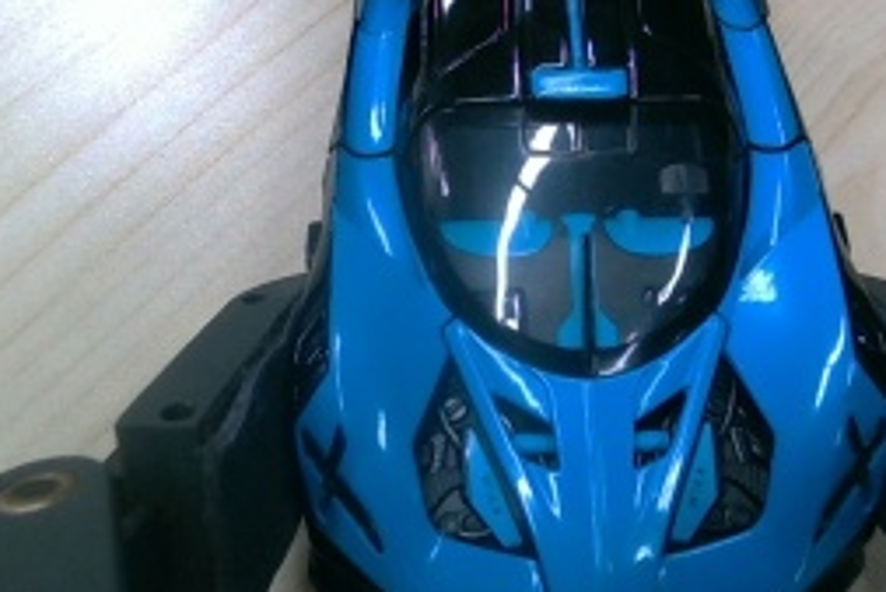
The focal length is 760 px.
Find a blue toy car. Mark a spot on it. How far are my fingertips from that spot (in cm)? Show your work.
Where the fingertips would meet: at (566, 327), depth ≈ 11.4 cm
Blue toy car: at (597, 390), depth ≈ 7.3 cm
Forward = object depth - fingertip depth = 7.3 - 11.4 = -4.1 cm
Right of the fingertips ≈ 0.0 cm
Down from the fingertips ≈ 0.3 cm
Straight-line distance = √(forward² + right² + down²) = √((-4.1)² + 0.0² + 0.3²) = 4.1 cm
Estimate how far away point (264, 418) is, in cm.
7.3
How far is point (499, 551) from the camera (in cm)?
7.0
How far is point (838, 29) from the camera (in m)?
0.148
